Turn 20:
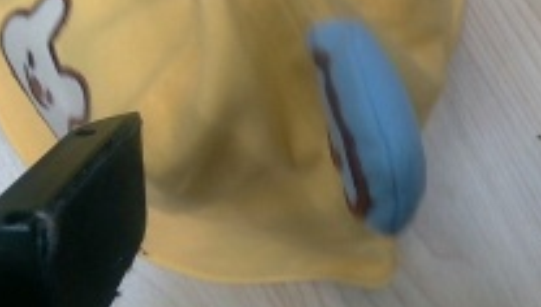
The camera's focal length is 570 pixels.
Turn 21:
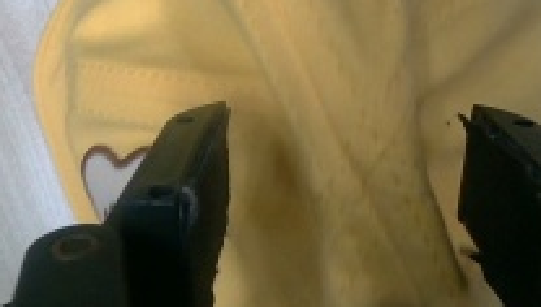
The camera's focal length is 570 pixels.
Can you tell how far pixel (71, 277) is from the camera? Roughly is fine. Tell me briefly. Its depth is about 66mm.
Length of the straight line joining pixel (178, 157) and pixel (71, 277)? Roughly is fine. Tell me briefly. ~25mm
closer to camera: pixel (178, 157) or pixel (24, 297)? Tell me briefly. Pixel (24, 297) is closer to the camera.
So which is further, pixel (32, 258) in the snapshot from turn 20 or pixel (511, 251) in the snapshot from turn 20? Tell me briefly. The farther one is pixel (511, 251) in the snapshot from turn 20.
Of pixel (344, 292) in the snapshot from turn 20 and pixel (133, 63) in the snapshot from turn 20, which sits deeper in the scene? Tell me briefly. pixel (344, 292) in the snapshot from turn 20
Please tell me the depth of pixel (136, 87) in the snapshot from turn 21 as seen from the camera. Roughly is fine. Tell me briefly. Roughly 133mm.
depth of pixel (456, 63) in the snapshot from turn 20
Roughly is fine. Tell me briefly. Roughly 249mm.
